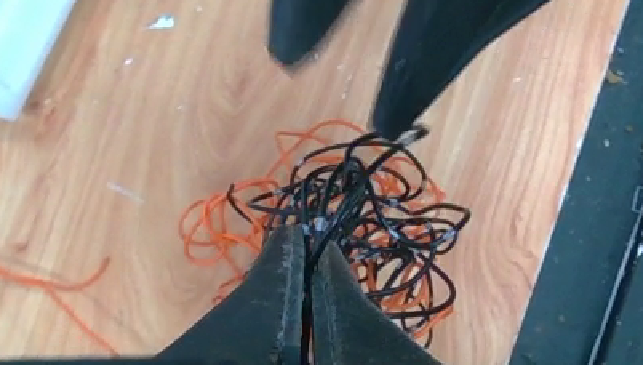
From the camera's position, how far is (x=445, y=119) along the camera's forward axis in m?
0.34

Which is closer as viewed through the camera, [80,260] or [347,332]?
[347,332]

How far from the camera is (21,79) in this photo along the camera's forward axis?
0.34 meters

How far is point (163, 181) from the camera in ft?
1.19

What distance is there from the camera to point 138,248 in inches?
14.22

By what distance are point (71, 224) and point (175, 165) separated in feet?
0.21

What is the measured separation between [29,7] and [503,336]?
0.28m

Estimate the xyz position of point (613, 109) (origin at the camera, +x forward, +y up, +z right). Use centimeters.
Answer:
(34.3, 3.6, 14.4)

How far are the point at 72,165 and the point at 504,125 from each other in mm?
227

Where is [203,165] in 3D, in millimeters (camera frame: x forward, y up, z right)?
(360, 9, -62)

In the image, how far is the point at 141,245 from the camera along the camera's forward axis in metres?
0.36

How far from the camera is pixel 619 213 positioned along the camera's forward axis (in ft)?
1.10

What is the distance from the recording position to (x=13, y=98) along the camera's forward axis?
1.132 ft

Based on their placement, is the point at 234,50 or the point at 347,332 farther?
the point at 234,50

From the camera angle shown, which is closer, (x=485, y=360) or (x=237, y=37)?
(x=485, y=360)

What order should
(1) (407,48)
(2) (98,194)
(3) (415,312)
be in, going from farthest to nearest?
(2) (98,194), (3) (415,312), (1) (407,48)

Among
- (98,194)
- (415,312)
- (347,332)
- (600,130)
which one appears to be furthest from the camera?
(98,194)

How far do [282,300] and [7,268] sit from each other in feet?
1.03

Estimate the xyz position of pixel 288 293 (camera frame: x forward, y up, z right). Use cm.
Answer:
(10.7, -1.7, -0.5)

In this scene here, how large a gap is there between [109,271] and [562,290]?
0.23 metres

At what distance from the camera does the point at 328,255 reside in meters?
0.13

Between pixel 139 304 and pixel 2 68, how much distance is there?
138mm

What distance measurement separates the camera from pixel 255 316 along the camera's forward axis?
0.10m
